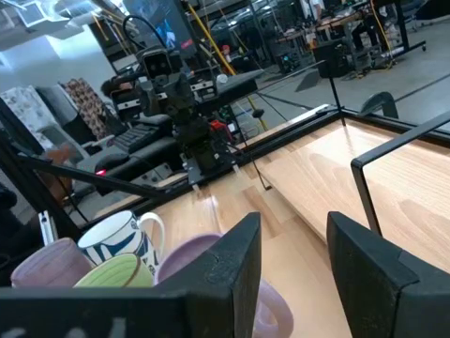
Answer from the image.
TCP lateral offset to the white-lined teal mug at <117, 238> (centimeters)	21.6 to the left
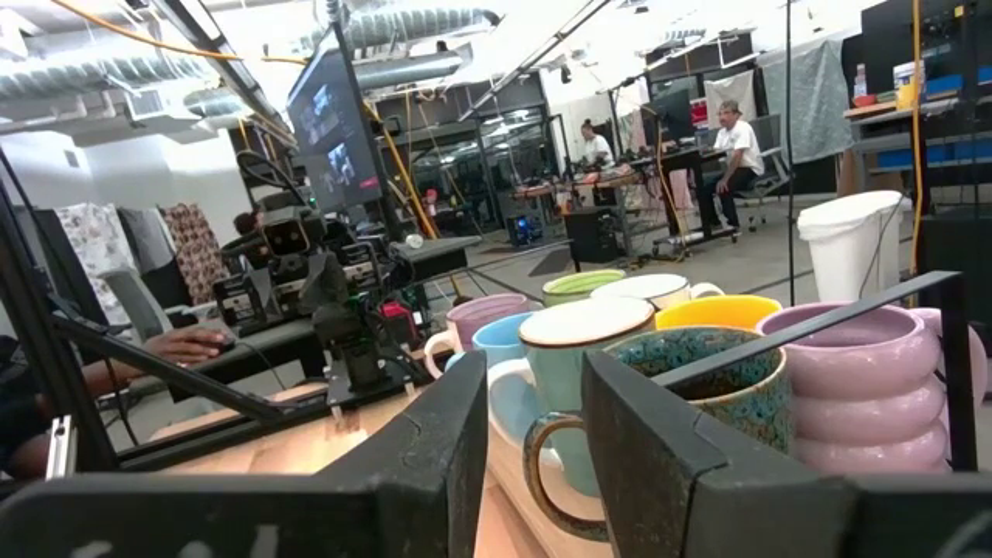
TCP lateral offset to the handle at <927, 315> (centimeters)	21.2 to the right
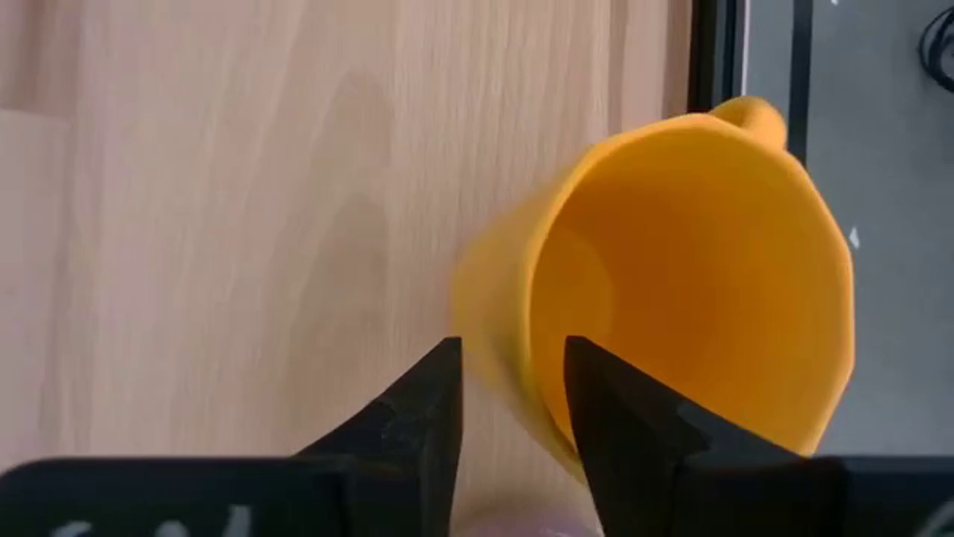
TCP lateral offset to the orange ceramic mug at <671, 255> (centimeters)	5.3 to the right
